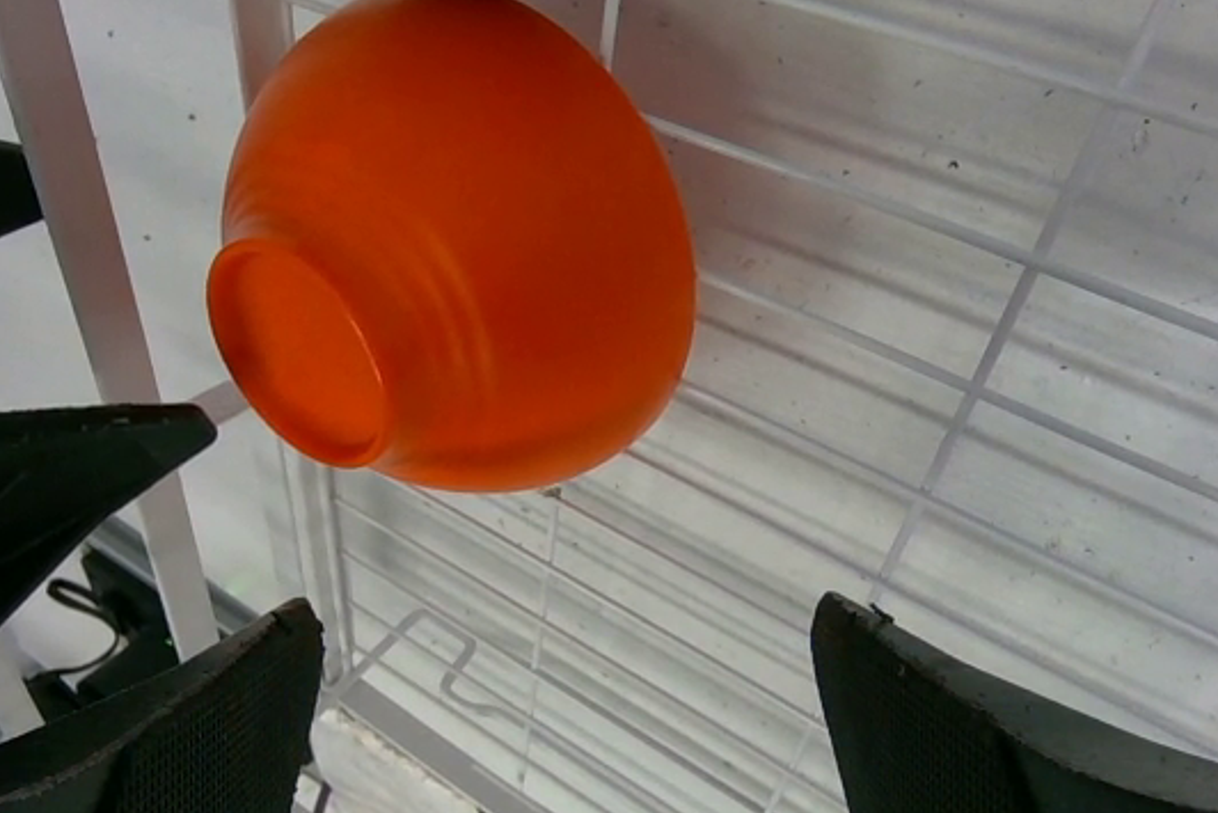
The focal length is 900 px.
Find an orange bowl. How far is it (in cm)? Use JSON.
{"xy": [456, 246], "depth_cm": 15.3}
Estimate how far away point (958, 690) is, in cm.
10.1
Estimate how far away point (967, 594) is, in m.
0.24
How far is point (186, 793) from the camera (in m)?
0.10
